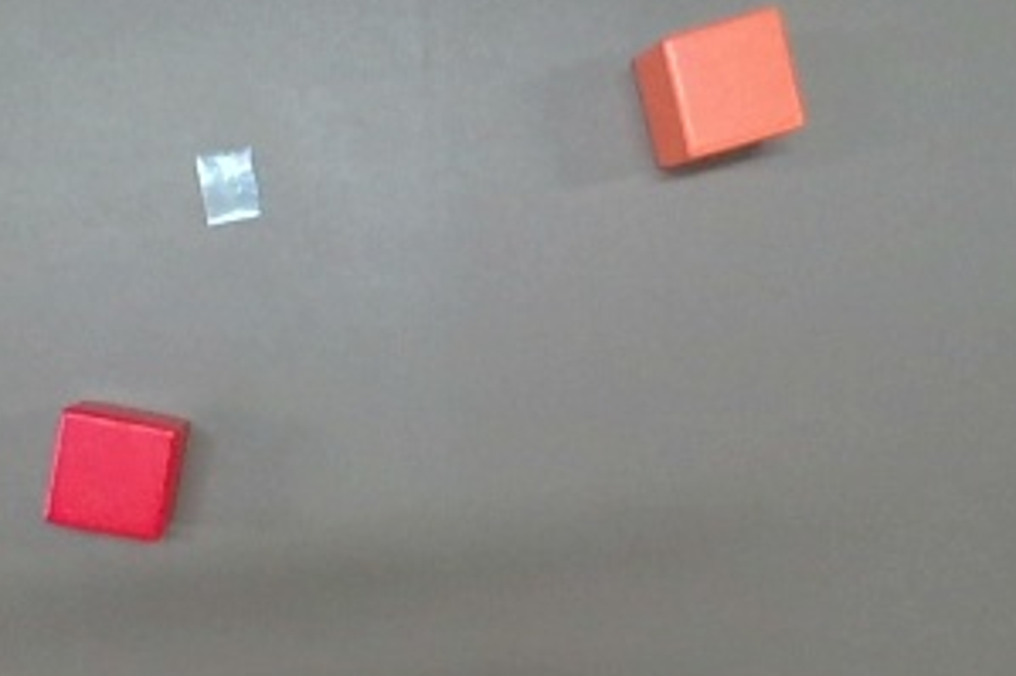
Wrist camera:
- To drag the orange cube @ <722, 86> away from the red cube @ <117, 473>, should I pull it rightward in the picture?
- Yes
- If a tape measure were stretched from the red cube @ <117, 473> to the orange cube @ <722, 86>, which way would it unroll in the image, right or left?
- Right
